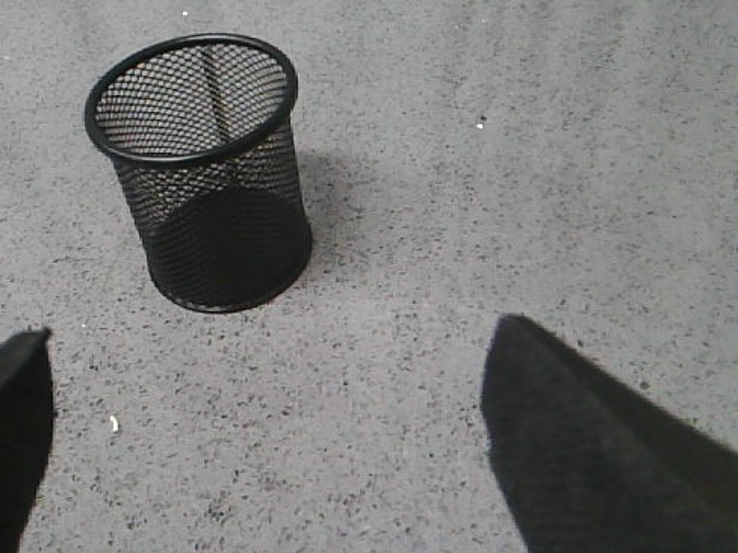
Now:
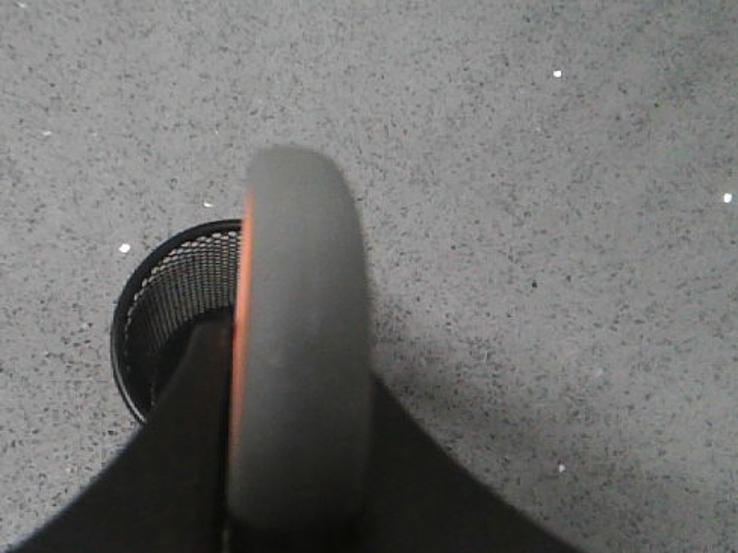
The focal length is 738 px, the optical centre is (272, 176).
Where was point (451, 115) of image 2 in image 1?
[380, 37]
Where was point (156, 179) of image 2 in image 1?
hidden
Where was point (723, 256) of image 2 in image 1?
[646, 63]
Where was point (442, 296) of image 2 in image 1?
[403, 145]
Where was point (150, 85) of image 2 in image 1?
hidden
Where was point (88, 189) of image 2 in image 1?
[76, 149]
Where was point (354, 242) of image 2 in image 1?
moved
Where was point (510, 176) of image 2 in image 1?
[441, 60]
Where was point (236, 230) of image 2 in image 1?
[181, 47]
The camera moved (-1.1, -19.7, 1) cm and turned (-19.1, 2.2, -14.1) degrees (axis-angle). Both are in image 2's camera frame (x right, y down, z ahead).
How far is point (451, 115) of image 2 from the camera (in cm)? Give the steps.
Same point in image 1: (380, 37)
Lens distortion: small
Without the rotation = (380, 37) rotated by (19.1, -2.2, 14.1) degrees = (430, -209)
Disparity in y = -209 − 115 = -324 px
Pixels from centre = -209 − 176 = -385 px
Depth = (focal length × move down − pixels from centre × move ahead) / disparity = (738 × (-19.7) − (-385) × 1) / (-324) = (-14538.6 − (-385)) / (-324) = -14153.6 / (-324) = 43.7 cm
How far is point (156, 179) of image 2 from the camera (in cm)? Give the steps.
Same point in image 1: hidden, so can't triangulate
Estimated depth ≈ 40.5 cm
